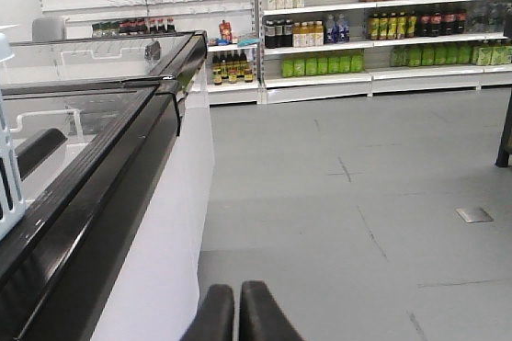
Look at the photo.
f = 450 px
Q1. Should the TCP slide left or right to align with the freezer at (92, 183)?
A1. left

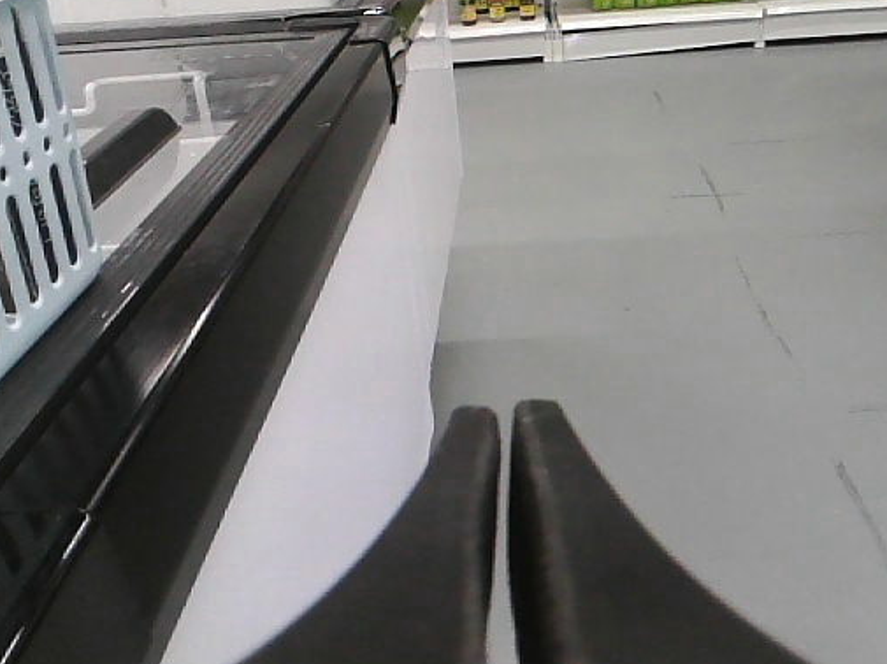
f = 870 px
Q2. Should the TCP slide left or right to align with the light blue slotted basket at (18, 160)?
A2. left

